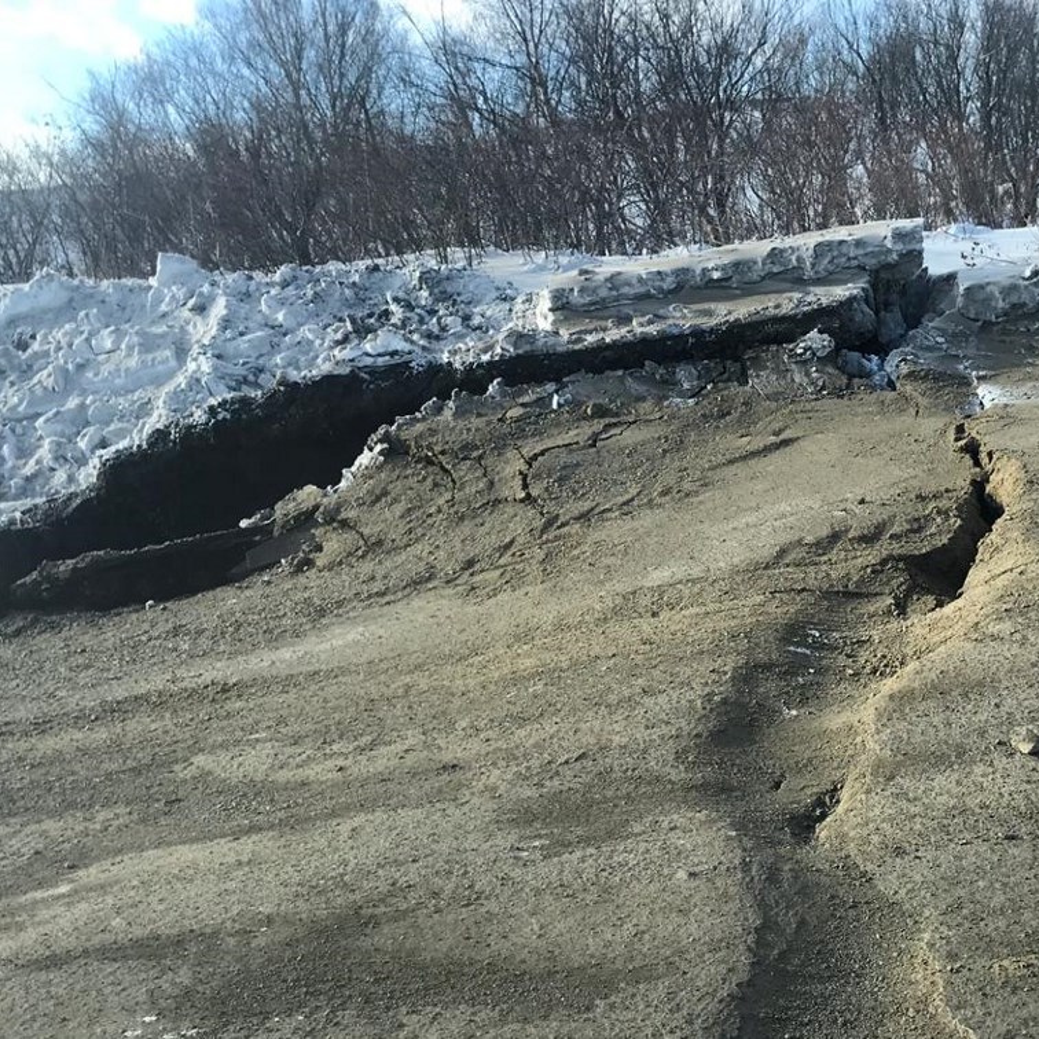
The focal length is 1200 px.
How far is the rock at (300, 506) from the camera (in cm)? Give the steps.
Edges: (272, 524), (327, 490)
Actual span ≈ 37.4 cm
Span in the image = √((327 − 272)² + (524 − 490)²) = 65 px
Depth = focal length × actual span ÷ span in the image = 1200 × 37.4 ÷ 65 = 690.5 cm
